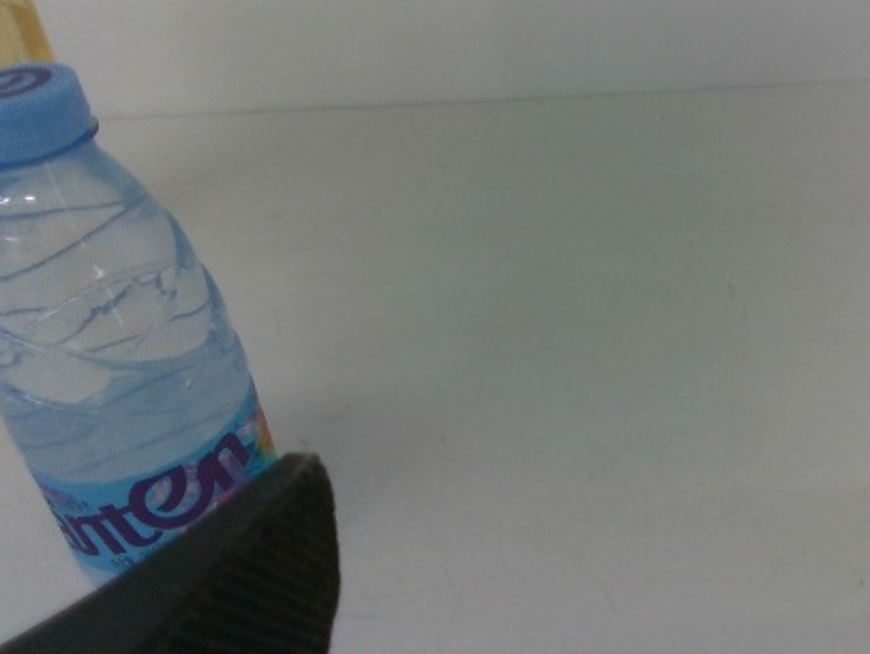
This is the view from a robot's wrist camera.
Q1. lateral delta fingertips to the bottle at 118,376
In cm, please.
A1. Left 12.5 cm

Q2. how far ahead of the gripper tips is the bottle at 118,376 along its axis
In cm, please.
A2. 12.6 cm

